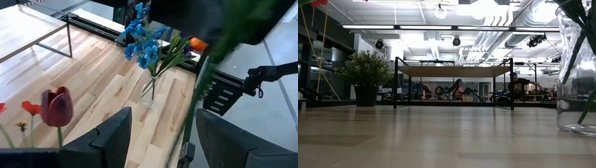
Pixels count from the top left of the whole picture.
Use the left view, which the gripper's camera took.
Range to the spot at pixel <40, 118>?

47.4 centimeters.

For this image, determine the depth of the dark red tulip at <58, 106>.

18.3 centimeters.

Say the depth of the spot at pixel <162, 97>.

63.8 centimeters.

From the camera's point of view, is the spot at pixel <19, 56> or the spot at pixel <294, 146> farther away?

The spot at pixel <294, 146>.

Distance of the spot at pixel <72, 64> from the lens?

65.6 centimeters.

